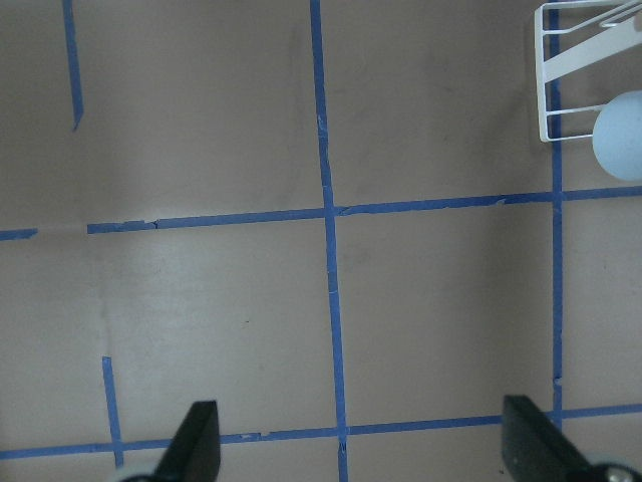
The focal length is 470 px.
distance camera to pixel x=161, y=98	46.8 centimetres.
pixel x=512, y=428 camera depth	13.7 centimetres.
pixel x=535, y=456 z-depth	12.2 centimetres.
